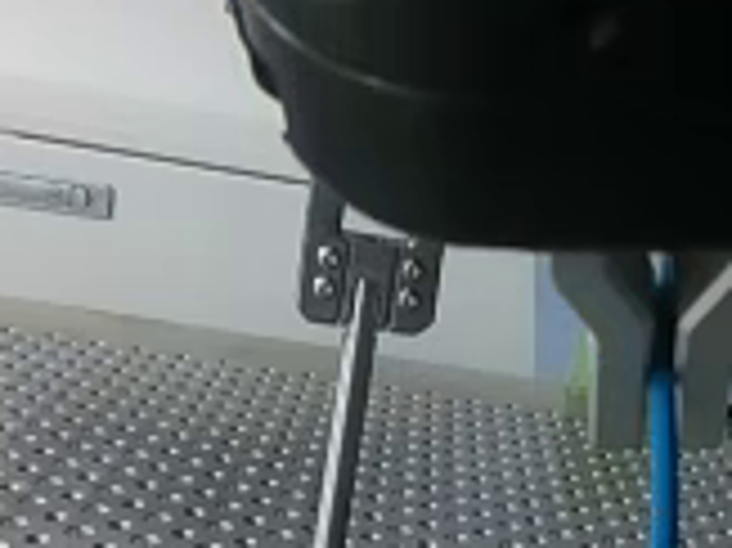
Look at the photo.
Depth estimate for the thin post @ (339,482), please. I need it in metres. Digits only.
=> 0.327
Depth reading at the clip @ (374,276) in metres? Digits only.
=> 0.316
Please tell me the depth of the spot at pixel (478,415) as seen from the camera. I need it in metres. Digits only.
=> 0.640
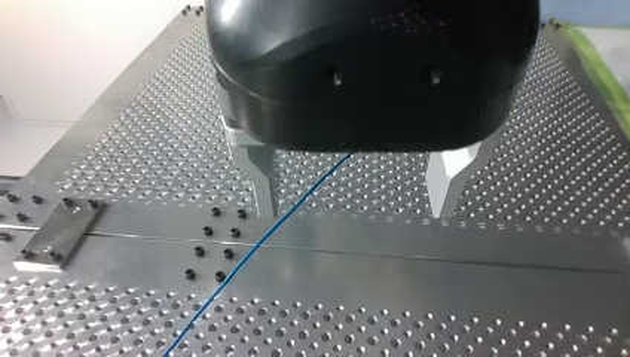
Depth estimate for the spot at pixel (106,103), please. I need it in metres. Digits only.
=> 0.700
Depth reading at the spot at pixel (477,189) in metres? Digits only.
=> 0.543
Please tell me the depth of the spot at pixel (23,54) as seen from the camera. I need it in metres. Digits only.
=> 1.683
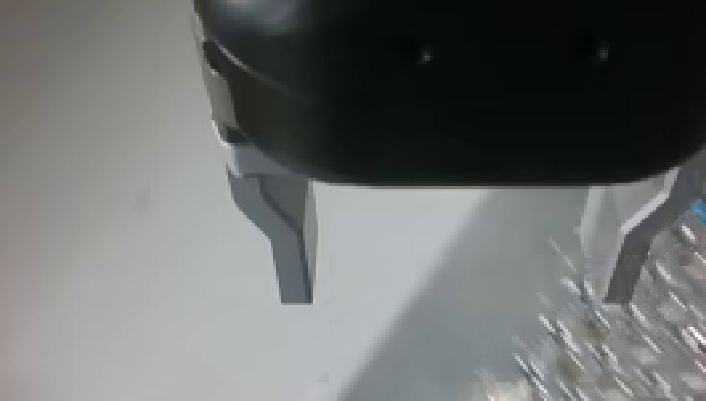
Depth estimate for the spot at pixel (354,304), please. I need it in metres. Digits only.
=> 1.154
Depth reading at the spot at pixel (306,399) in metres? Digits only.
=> 1.099
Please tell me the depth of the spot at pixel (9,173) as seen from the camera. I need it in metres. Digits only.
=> 1.567
